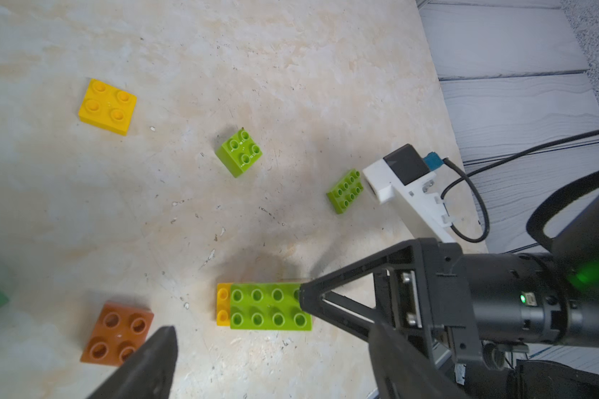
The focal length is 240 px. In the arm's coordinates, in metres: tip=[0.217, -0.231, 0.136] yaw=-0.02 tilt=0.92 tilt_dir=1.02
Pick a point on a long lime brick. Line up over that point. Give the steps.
Long lime brick: pixel (269, 305)
Going straight down, the gripper lands at: (184, 302)
Error right in the image ≈ 0.057 m
Error up in the image ≈ -0.002 m
Image right, in the arm's axes = (cos(yaw), sin(yaw)) = (cos(-0.02), sin(-0.02)) = (1.000, -0.020)
Image up, in the arm's axes = (-sin(yaw), cos(yaw)) = (0.020, 1.000)
Move = error right × image right + error up × image up = 0.057 × (1.000, -0.020) + (-0.002) × (0.020, 1.000) = (0.057, -0.003) m
Target = tip + move = (0.217, -0.231) + (0.057, -0.003) = (0.274, -0.234) m
Distance to move = √(0.057² + (-0.003)²) = 0.057 m
Lined up before the move (within 0.02 m)? 0.057 ≥ 0.02, so no
